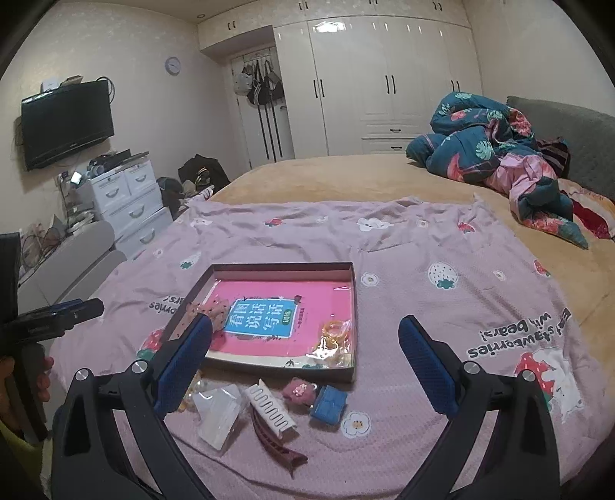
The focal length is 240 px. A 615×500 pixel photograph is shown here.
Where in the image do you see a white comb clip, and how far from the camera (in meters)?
(271,408), 0.223 meters

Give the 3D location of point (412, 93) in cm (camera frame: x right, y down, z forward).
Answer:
(118.7, -175.9, 197.7)

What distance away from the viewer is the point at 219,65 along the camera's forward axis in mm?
2446

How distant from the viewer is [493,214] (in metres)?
0.553

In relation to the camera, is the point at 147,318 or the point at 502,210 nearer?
the point at 147,318

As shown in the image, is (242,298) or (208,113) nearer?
(242,298)

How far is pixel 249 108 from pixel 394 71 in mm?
2054

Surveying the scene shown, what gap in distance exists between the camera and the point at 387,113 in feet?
7.137

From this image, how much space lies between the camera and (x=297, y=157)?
104.57 inches

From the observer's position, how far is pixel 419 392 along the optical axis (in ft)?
0.760

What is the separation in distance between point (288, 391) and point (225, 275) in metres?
0.317

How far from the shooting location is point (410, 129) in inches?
87.18

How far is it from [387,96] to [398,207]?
221.5 cm

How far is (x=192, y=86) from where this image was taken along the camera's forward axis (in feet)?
6.693

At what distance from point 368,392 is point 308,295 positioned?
0.702 feet

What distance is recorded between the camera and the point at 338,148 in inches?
98.88

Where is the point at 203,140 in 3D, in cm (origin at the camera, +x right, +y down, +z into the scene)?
(-122.8, -134.5, 243.0)

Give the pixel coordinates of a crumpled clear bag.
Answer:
(219, 412)

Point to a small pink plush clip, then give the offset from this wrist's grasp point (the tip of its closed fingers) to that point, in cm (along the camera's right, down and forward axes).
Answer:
(298, 390), offset (-0.9, 12.6, 11.4)
